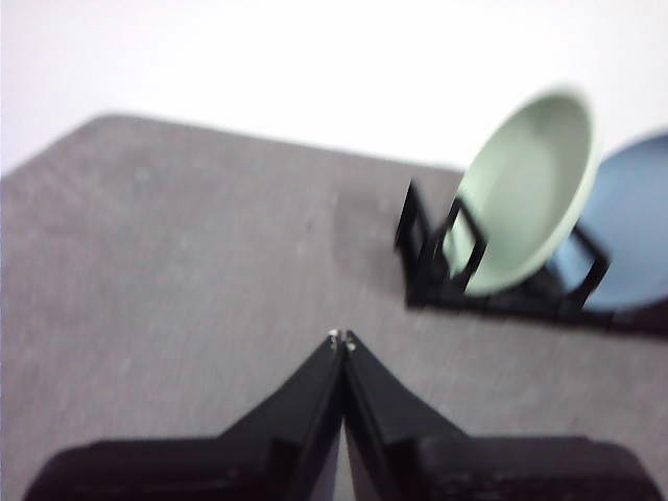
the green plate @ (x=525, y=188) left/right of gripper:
Right.
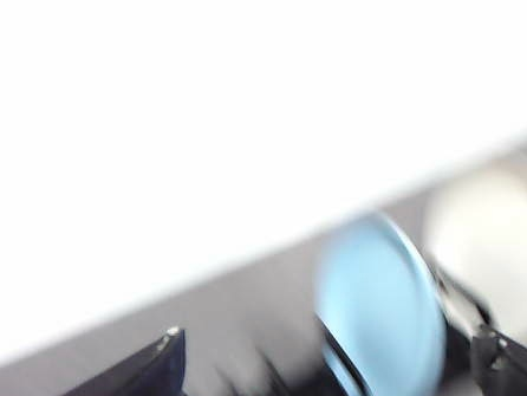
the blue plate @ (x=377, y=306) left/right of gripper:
Right.
